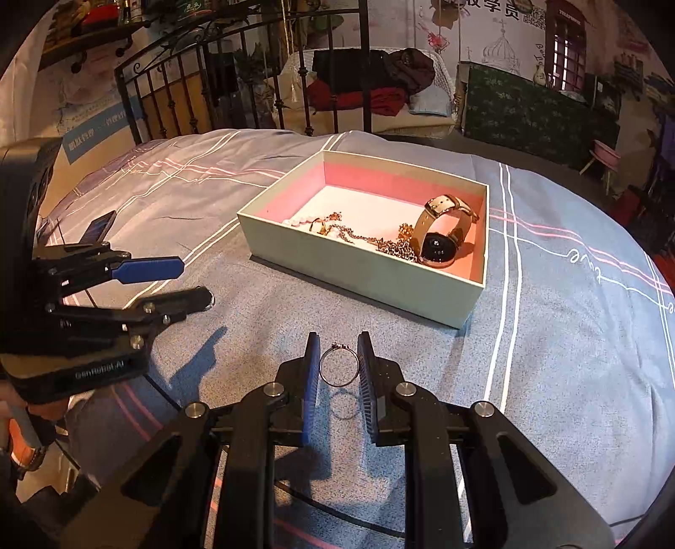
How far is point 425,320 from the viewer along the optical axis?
0.182 metres

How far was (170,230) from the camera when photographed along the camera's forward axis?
29.7 centimetres

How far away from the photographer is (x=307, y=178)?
0.284m

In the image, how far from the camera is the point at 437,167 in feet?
1.174

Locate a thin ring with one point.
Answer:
[338, 365]

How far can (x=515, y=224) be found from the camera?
0.252m

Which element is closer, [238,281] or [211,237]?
[238,281]

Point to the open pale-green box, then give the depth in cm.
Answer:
[359,279], 18.7 cm

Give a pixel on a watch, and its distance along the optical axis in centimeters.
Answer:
(441, 237), 23.0 centimeters

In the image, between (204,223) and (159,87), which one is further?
(159,87)

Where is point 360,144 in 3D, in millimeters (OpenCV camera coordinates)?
(43, -233, 430)

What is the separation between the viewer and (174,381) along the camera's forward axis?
0.145 metres

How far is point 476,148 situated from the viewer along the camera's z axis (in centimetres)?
176.2

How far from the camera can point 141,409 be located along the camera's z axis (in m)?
0.125

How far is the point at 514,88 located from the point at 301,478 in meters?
2.640

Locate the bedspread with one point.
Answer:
(549, 380)

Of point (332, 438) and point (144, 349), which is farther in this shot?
point (332, 438)

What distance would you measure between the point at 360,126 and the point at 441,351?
1.395 meters

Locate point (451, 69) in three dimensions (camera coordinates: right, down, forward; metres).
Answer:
(1.089, -1.921, 1.713)

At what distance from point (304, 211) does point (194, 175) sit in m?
0.313

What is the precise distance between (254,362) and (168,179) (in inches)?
18.94
